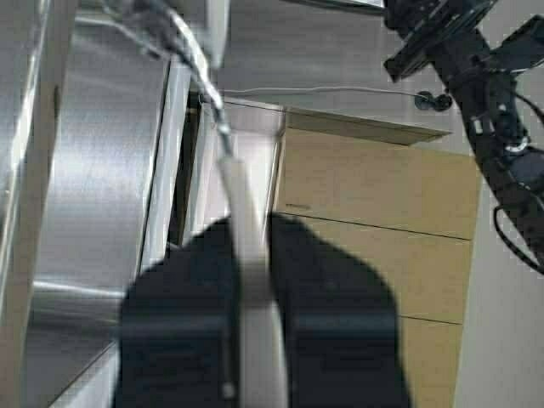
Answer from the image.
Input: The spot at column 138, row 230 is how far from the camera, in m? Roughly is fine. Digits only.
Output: 0.7
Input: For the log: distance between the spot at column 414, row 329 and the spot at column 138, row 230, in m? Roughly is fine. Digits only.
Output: 1.6
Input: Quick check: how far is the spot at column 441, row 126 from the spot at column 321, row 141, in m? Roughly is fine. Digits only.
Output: 0.4
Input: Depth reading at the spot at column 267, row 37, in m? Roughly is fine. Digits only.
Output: 1.8
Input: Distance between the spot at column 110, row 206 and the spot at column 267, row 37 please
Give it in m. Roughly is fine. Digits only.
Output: 1.3
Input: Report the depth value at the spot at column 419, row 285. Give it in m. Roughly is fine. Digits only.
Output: 2.1
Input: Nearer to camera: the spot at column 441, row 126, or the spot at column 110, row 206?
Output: spot at column 110, row 206
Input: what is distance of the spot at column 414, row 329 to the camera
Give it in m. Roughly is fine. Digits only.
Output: 2.1
